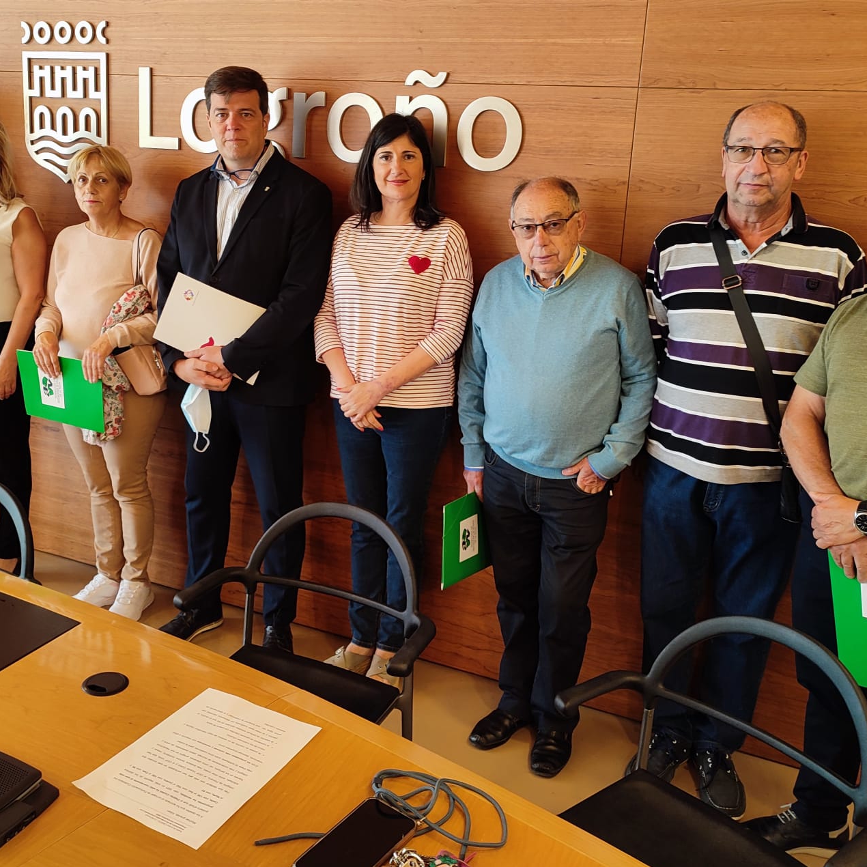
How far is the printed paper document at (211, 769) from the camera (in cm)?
145.6
